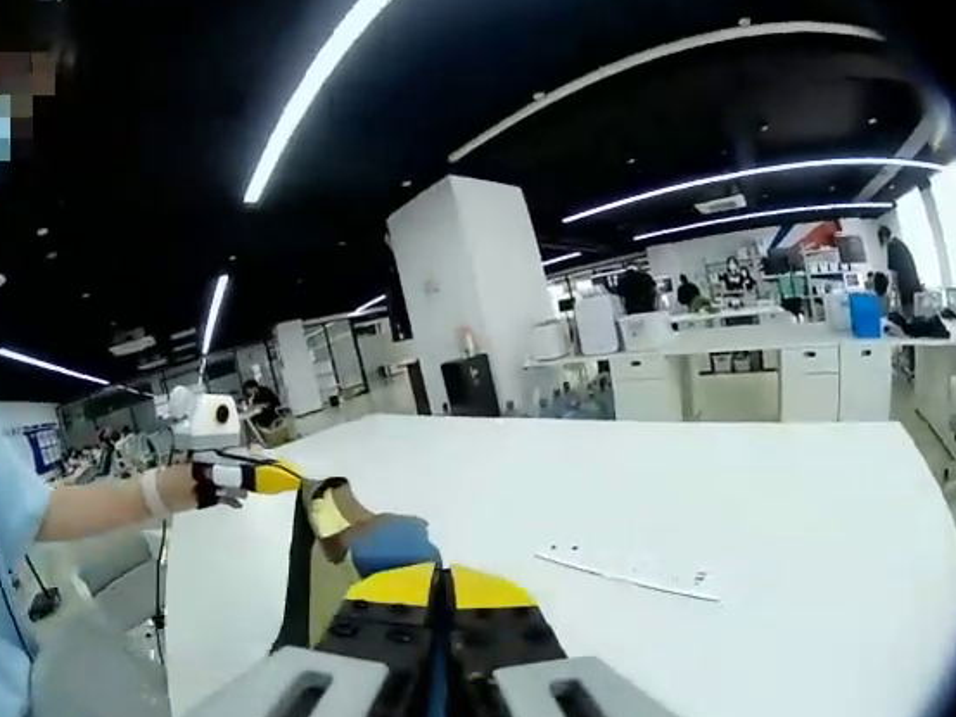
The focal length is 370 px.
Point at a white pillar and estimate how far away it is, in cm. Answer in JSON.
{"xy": [464, 246], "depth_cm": 282.1}
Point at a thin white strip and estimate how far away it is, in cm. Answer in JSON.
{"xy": [526, 111], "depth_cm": 198.8}
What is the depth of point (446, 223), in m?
2.891
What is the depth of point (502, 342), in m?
2.943
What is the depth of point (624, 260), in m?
5.285
